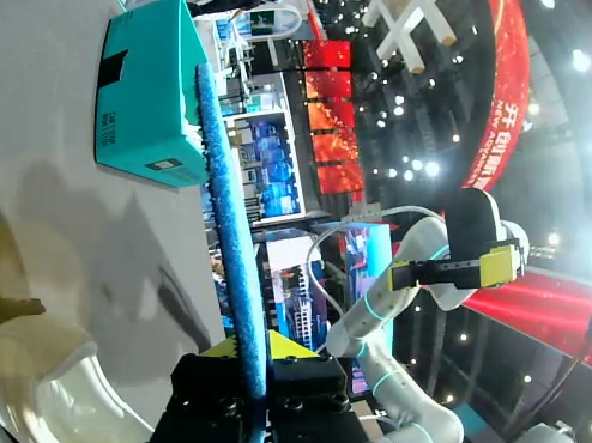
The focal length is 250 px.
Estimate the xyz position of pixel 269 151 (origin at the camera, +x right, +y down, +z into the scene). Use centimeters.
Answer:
(-66.2, -179.1, 627.2)

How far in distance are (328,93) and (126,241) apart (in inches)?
270.64

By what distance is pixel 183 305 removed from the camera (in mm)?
537

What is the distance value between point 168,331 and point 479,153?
478.0 cm

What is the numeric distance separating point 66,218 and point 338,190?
21.293ft

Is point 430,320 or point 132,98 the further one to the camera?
point 430,320

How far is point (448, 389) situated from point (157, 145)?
6368 mm

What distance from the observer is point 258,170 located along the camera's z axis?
6272 millimetres

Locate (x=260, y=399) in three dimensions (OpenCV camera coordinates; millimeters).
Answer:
(-9, 52, 61)

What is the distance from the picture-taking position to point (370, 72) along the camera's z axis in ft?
18.17

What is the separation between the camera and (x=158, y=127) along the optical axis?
27.4 centimetres

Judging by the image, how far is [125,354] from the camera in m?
0.26

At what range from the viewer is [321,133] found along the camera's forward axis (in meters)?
6.30

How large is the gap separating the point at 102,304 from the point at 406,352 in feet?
22.64

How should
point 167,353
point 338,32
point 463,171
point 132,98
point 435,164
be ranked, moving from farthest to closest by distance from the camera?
1. point 338,32
2. point 435,164
3. point 463,171
4. point 167,353
5. point 132,98

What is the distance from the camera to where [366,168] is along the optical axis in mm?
6413

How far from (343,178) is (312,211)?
1.18 m

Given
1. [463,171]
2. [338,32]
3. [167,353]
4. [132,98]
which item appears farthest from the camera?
[338,32]

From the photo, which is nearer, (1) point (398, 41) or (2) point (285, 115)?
(1) point (398, 41)

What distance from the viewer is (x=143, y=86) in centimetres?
26.7

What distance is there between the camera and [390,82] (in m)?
5.20

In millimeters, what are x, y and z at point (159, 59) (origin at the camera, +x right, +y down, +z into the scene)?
(-184, -237, 267)

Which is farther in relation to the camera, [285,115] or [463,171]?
[285,115]
